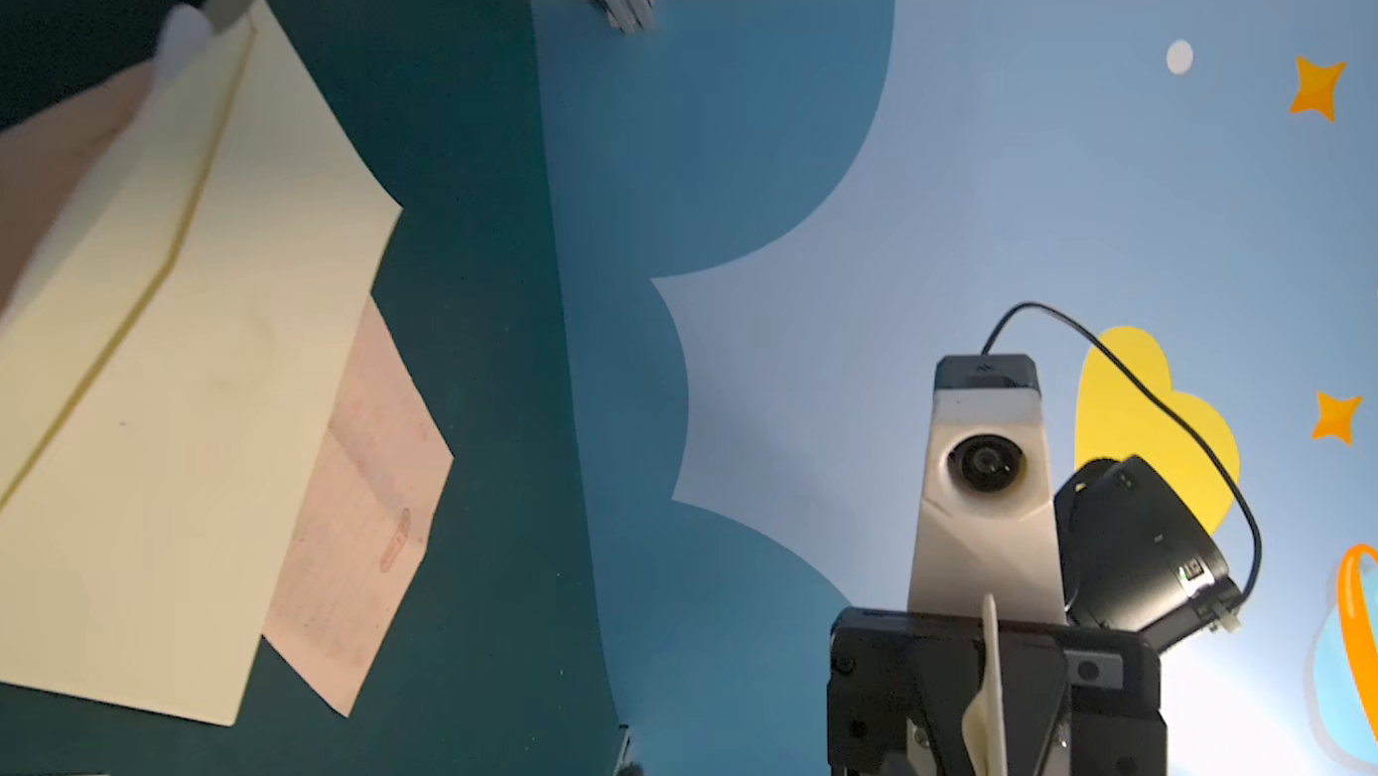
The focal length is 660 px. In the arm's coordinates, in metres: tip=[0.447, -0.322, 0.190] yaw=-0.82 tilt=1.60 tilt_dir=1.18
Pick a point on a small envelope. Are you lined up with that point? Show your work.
Small envelope: at (135, 385)
Going straight down, the gripper lands: left of the image
Error right in the image ≈ -0.063 m (as if seen from straight overhead; perspective puts the point's pixel right of the landing spot)
Error up in the image ≈ 0.093 m
Image right, in the arm's axes = (cos(yaw), sin(yaw)) = (cos(-0.82), sin(-0.82)) = (0.682, -0.731)
Image up, in the arm's axes = (-sin(yaw), cos(yaw)) = (0.731, 0.682)
Move = error right × image right + error up × image up = -0.063 × (0.682, -0.731) + 0.093 × (0.731, 0.682) = (0.025, 0.109) m
Goal = tip + move = (0.447, -0.322) + (0.025, 0.109) = (0.472, -0.213) m
Distance to move = √(0.025² + 0.109²) = 0.112 m
Lined up (within 0.02 m)? 0.112 ≥ 0.02, so no
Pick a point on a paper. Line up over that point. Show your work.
Paper: at (995, 673)
Going straight down, the gripper lands: left of the image
Error right in the image ≈ 0.032 m
Error up in the image ≈ 0.085 m
Image right, in the arm's axes = (cos(yaw), sin(yaw)) = (cos(-0.82), sin(-0.82)) = (0.682, -0.731)
Image up, in the arm's axes = (-sin(yaw), cos(yaw)) = (0.731, 0.682)
Move = error right × image right + error up × image up = 0.032 × (0.682, -0.731) + 0.085 × (0.731, 0.682) = (0.084, 0.035) m
Goal = tip + move = (0.447, -0.322) + (0.084, 0.035) = (0.531, -0.287) m
Distance to move = √(0.084² + 0.035²) = 0.091 m
Lined up before the move (within 0.02 m)? 0.091 ≥ 0.02, so no
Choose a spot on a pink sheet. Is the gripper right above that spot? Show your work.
Pink sheet: at (363, 550)
Going straight down, the gripper lands: left of the image
Error right in the image ≈ 0.008 m
Error up in the image ≈ 0.191 m
Image right, in the arm's axes = (cos(yaw), sin(yaw)) = (cos(-0.82), sin(-0.82)) = (0.682, -0.731)
Image up, in the arm's axes = (-sin(yaw), cos(yaw)) = (0.731, 0.682)
Move = error right × image right + error up × image up = 0.008 × (0.682, -0.731) + 0.191 × (0.731, 0.682) = (0.145, 0.124) m
Goal = tip + move = (0.447, -0.322) + (0.145, 0.124) = (0.592, -0.198) m
Distance to move = √(0.145² + 0.124²) = 0.191 m
Lined up (within 0.02 m)? 0.191 ≥ 0.02, so no
